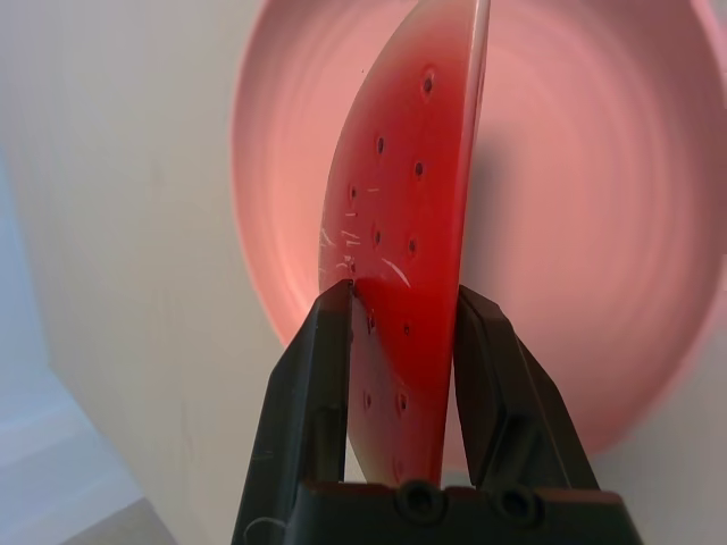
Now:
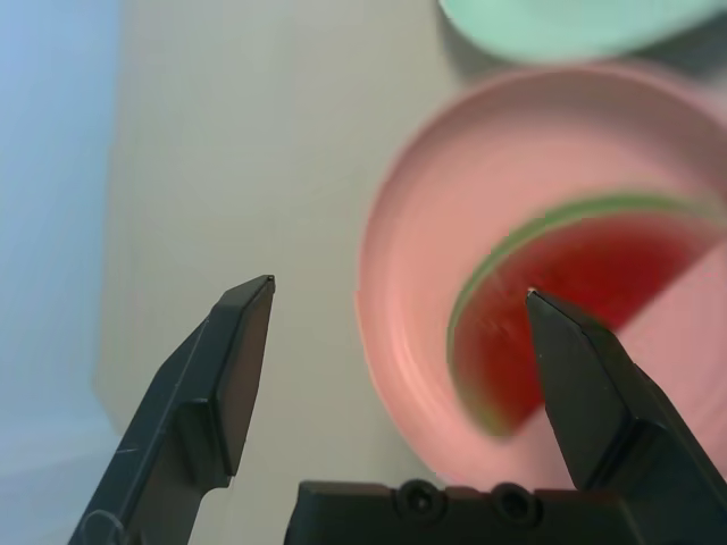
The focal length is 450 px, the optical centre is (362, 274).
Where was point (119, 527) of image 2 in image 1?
on the gripper
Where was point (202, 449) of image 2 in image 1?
on the gripper
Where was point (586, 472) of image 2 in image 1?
on the gripper
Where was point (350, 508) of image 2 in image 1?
on the gripper
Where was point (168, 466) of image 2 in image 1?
on the gripper
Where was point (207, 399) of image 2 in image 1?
on the gripper
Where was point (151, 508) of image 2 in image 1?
on the gripper
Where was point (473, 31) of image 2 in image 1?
out of view
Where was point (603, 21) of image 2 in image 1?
out of view
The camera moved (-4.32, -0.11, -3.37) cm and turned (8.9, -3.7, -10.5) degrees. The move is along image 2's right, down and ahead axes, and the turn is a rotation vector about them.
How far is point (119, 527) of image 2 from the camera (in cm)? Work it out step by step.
In image 1: it moves with the camera, so can't triangulate
Estimated depth ~ 5.9 cm
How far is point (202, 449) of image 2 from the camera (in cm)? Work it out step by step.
In image 1: it moves with the camera, so can't triangulate
Estimated depth ~ 8.4 cm
